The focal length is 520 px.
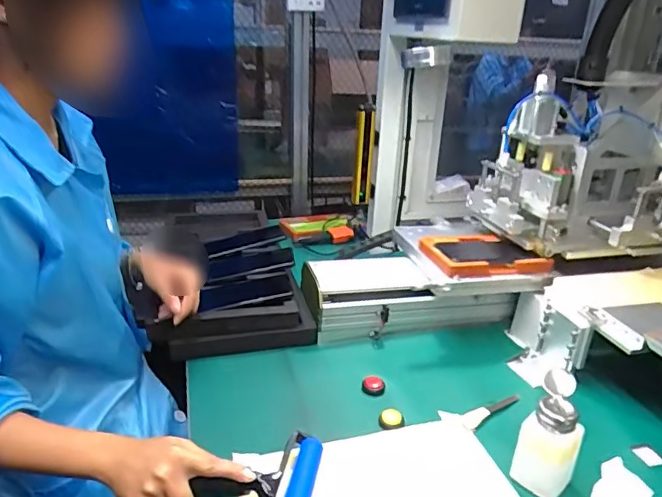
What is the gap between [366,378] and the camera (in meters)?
0.723

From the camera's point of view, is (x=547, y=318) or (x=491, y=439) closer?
(x=491, y=439)

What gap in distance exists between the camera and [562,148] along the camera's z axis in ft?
2.775

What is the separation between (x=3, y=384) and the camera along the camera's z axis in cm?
58.8

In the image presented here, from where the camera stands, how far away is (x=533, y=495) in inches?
22.36

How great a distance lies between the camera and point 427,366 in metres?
0.782

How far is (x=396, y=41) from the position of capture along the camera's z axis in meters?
0.905

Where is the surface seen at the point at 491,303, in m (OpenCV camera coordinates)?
(0.267, 0.092, 0.867)

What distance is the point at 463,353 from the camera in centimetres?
80.2

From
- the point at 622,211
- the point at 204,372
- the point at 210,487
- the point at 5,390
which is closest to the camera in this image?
the point at 210,487

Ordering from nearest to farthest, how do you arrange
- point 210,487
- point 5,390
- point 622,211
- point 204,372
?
point 210,487 → point 5,390 → point 204,372 → point 622,211

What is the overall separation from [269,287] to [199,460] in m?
0.344

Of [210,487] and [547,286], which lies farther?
[547,286]

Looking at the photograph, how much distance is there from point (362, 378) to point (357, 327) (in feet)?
0.332

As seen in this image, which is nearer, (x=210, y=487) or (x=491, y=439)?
(x=210, y=487)

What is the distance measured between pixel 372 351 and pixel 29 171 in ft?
1.698

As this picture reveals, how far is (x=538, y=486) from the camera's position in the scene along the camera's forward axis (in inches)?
22.24

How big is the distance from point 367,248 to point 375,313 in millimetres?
205

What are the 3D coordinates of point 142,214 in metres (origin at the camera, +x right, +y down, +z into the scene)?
(-0.532, -0.097, 1.474)

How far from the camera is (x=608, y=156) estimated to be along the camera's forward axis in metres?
0.846

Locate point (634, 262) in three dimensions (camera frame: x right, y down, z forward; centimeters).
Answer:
(48.6, 2.2, 83.5)

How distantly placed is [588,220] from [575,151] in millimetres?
125

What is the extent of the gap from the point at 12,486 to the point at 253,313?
36.3cm
